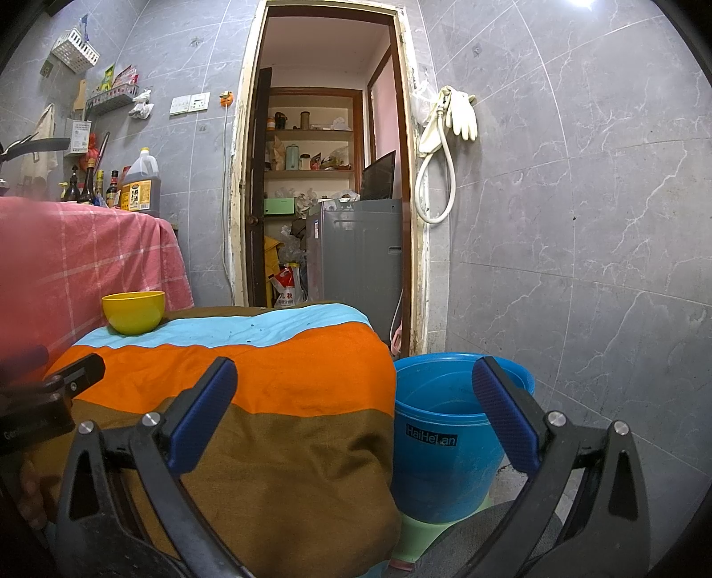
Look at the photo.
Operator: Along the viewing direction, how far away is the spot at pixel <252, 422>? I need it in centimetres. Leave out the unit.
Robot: 20.2
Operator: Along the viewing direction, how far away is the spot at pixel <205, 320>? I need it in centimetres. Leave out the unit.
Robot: 45.4
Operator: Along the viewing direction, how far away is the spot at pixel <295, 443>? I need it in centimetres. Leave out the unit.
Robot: 19.5
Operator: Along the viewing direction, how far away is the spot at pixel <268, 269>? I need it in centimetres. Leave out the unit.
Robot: 183.6
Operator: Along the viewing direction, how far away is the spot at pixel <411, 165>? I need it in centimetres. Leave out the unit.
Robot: 103.3
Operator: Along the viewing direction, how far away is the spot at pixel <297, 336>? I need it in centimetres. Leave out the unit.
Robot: 35.4
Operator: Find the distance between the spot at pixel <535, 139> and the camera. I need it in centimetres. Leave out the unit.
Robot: 54.7
